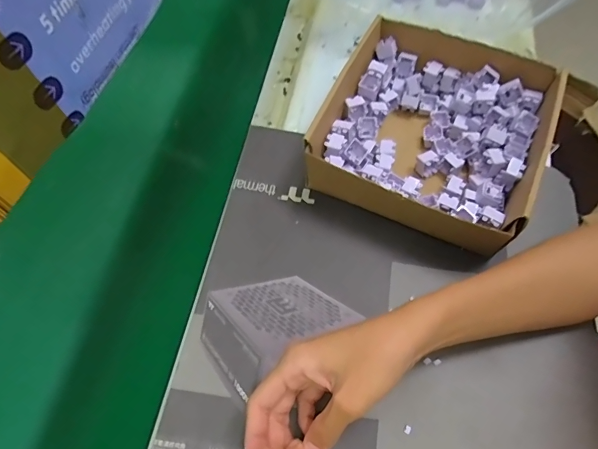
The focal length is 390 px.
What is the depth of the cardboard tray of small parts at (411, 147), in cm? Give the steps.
Opposite edges: (323, 100), (543, 172)
Actual size ≈ 23.9 cm
Size in the image = √((543 − 323)² + (172 − 100)²) = 231 px
Depth = focal length × actual size / size in the image = 390 × 23.9 / 231 = 40.4 cm
